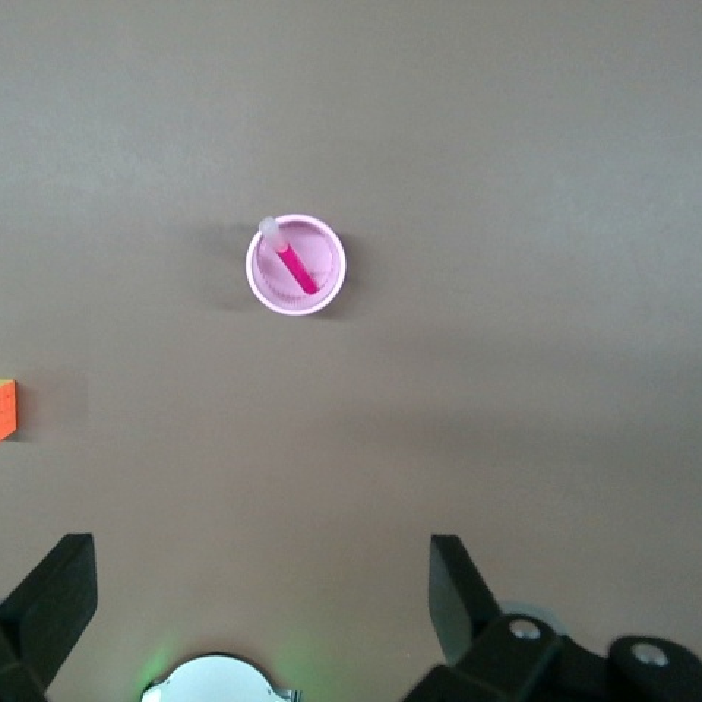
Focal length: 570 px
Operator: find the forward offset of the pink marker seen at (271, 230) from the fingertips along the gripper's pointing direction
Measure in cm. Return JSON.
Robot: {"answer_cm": 34.4}
